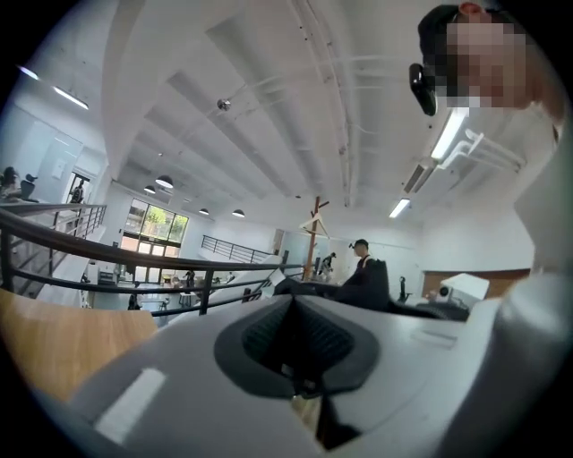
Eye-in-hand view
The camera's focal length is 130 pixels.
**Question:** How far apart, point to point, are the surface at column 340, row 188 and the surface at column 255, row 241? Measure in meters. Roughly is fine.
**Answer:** 4.43 meters

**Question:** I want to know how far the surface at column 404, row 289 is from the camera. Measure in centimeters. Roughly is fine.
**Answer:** 308 centimeters

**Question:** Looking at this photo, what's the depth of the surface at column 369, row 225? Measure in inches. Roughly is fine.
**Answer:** 183 inches

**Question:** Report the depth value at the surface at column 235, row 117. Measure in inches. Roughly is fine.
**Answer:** 92 inches

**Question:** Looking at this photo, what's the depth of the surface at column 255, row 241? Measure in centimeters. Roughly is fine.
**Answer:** 640 centimeters

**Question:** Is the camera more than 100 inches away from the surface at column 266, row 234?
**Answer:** yes

